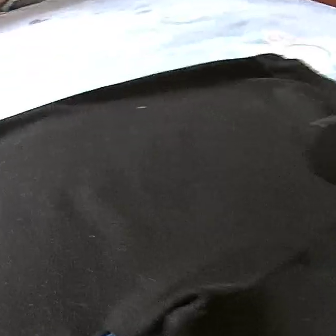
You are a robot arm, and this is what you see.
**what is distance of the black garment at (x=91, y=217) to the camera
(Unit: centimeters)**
21.1 cm.

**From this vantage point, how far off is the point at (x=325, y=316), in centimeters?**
15.3 cm.

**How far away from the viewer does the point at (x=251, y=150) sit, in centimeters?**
25.5 cm.

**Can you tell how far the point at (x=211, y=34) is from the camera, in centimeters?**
49.8 cm.

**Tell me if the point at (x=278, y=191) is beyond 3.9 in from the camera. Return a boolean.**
True

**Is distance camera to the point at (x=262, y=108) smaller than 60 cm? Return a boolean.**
True

